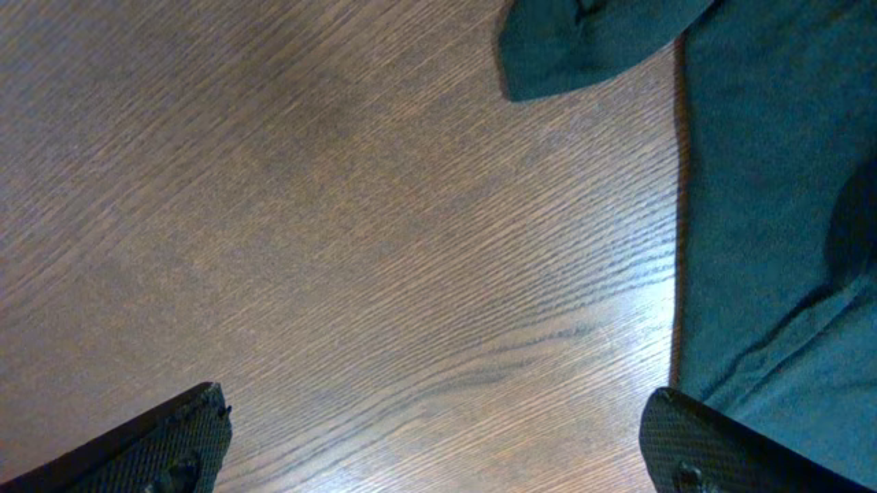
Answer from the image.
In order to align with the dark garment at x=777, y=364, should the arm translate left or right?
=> With the gripper as reference, the dark garment at x=777, y=364 sits to the right.
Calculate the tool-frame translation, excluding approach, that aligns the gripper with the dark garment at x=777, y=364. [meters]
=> The sideways and vertical offset from the gripper's axis to the dark garment at x=777, y=364 is 0.17 m right and 0.07 m down.
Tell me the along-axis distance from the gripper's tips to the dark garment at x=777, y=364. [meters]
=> Depth-wise, along the approach, the dark garment at x=777, y=364 lies in front of the fingers by 0.10 m.
